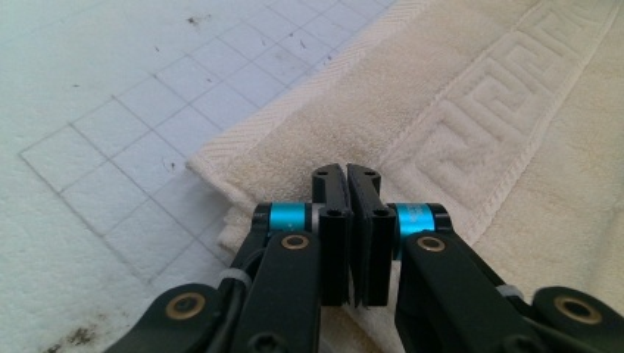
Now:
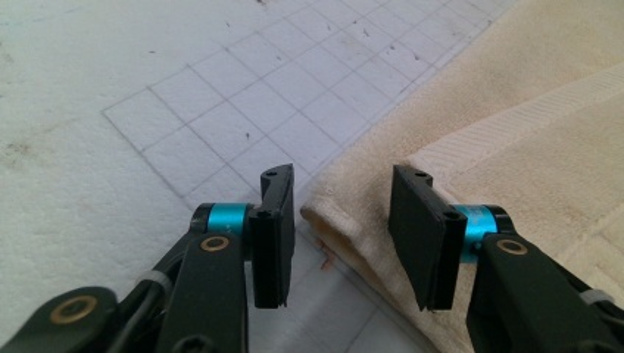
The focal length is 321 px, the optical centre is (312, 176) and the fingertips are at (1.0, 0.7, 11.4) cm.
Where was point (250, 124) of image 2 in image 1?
[176, 153]
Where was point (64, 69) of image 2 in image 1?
out of view
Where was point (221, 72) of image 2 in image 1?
[148, 101]
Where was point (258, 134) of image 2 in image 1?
[183, 163]
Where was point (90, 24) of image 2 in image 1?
[8, 60]
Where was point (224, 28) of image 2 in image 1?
[153, 54]
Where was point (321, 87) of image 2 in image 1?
[252, 107]
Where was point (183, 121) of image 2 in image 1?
[105, 156]
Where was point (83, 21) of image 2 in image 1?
[0, 58]
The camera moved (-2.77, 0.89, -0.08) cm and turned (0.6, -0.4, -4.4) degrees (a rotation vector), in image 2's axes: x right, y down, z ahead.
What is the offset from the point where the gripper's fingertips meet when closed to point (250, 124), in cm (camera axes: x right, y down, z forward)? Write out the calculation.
Match in image 1: (176, 153)
Lens distortion: small
Corrected for the turn = (176, 153) rotated by (-0.6, 0.4, 4.4) degrees = (181, 146)
Parallax in x = 181 - 250 = -69 px
Pixels from centre = 181 - 312 = -131 px
Depth = (focal length * move right - pixels from centre * move ahead) / parallax = (321 * (-2.77) - (-131) * (-0.08)) / (-69) = (-889.17 - 10.48) / (-69) = -899.65 / (-69) = 13.0 cm
Right of the camera = (x - centre x) * depth / focal length = (250 - 312) * 13.0 / 321 = -2.5 cm
Down from the camera = (y - centre y) * depth / focal length = (124 - 176) * 13.0 / 321 = -2.1 cm
From the fingertips = (right, down, depth) - fingertips = (-2.5, -2.1, 13.0) - (1.0, 0.7, 11.4) = (-3.5, -2.8, 1.6) cm
Between the fingers? no
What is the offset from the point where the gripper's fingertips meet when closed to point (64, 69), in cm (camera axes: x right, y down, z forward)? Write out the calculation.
Match in image 1: out of view, so can't triangulate
Depth by eye ~ 12.4 cm
Right of the camera = (x - centre x) * depth / focal length = (64 - 312) * 12.4 / 321 = -9.6 cm
Down from the camera = (y - centre y) * depth / focal length = (69 - 176) * 12.4 / 321 = -4.1 cm
From the fingertips = (right, down, depth) - fingertips = (-9.6, -4.1, 12.4) - (1.0, 0.7, 11.4) = (-10.6, -4.8, 1.0) cm
Between the fingers? no
